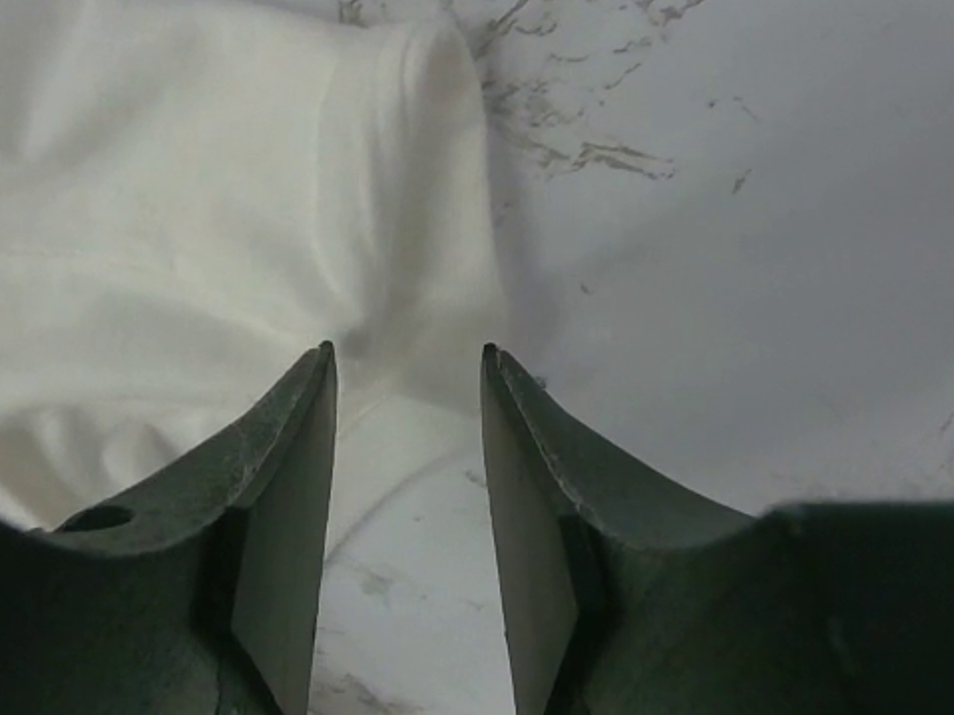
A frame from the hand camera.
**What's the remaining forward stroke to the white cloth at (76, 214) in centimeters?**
3.9 cm

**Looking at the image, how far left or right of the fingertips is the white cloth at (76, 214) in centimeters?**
left 7.2 cm

